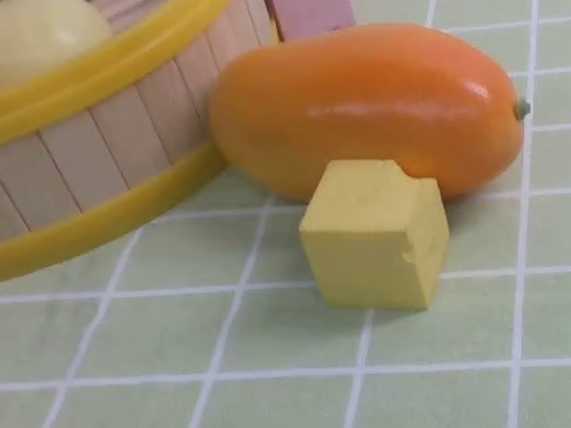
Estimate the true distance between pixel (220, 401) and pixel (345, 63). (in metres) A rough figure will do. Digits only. 0.11
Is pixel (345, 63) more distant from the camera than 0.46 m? No.
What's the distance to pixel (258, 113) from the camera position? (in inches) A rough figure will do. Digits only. 13
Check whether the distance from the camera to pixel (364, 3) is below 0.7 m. Yes.
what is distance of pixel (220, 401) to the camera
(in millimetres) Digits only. 298
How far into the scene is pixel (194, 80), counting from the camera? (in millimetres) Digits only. 367
